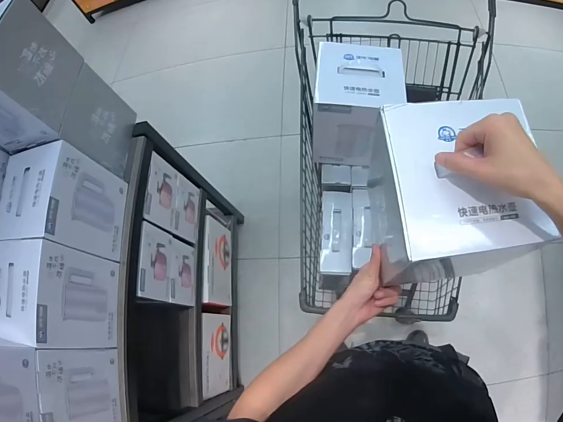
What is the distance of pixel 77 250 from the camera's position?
620 mm

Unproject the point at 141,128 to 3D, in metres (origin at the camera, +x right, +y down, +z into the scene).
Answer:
(-0.378, -0.221, 0.894)

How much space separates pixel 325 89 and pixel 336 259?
387 mm

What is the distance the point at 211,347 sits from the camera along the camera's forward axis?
3.934 feet

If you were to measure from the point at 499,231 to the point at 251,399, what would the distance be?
0.375 metres

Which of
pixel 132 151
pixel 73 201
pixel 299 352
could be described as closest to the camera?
pixel 299 352

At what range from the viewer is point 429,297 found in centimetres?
95.5

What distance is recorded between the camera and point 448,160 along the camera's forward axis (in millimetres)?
326

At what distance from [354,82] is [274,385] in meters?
0.591

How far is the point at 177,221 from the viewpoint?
1.044 m

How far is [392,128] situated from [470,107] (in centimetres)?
10.8

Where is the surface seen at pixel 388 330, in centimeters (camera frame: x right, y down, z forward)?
(43.6, 49.5, 137.3)

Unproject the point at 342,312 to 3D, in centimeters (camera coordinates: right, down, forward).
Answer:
(9.1, 15.4, 52.4)

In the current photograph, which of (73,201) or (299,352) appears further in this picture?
(73,201)

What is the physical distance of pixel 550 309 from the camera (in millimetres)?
1234

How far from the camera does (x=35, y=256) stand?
20.10 inches

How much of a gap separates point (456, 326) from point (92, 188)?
150.7cm

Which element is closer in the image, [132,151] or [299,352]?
[299,352]

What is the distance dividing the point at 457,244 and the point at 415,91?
2.246 ft

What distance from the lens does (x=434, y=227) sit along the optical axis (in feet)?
1.126

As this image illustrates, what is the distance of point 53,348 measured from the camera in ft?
1.683

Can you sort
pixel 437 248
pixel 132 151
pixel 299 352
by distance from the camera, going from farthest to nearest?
pixel 132 151
pixel 299 352
pixel 437 248
